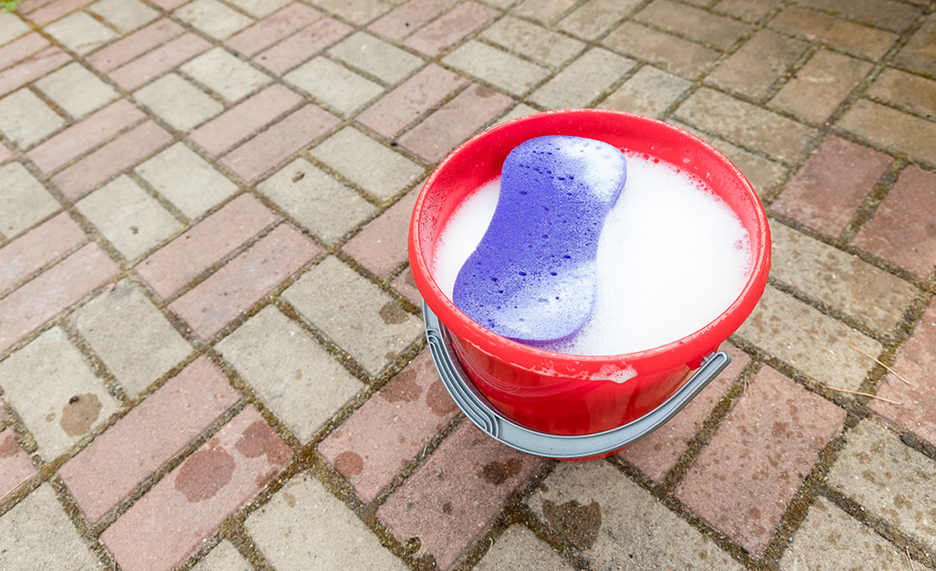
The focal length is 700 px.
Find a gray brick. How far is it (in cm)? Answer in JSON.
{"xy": [289, 372], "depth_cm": 75.8}
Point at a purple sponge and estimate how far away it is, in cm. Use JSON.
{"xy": [543, 238], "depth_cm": 54.4}
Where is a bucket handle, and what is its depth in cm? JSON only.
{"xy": [549, 440], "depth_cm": 60.8}
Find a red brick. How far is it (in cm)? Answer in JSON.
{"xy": [760, 459], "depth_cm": 66.9}
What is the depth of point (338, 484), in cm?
67.7
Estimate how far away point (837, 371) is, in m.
0.718
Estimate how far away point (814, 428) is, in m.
0.683
